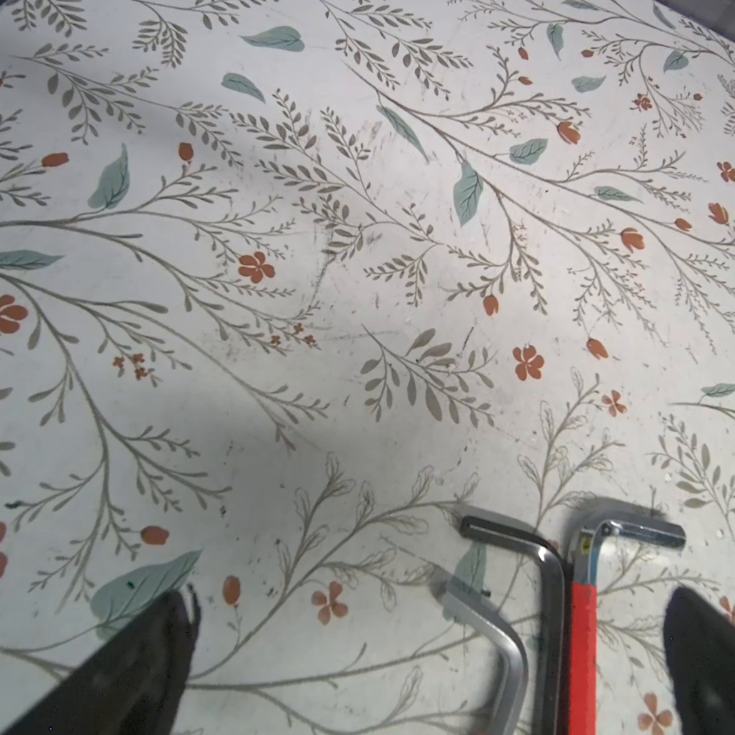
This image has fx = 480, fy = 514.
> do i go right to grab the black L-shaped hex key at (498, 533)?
yes
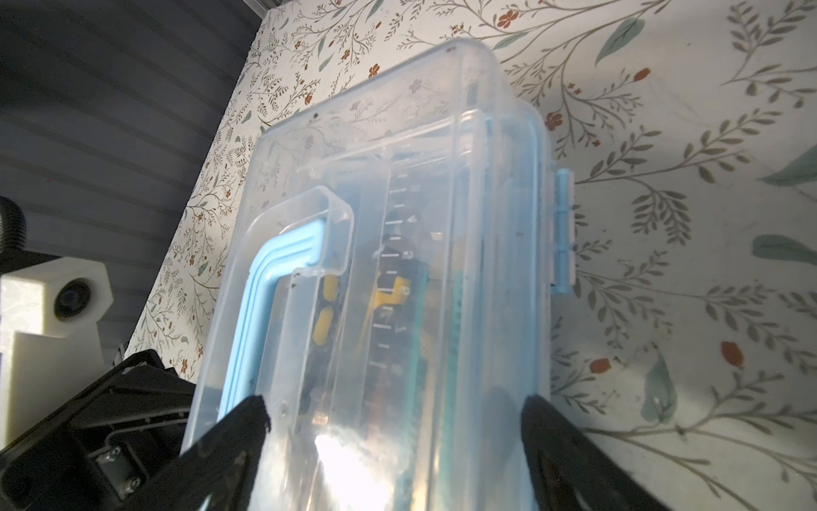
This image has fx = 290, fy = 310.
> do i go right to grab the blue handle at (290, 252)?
no
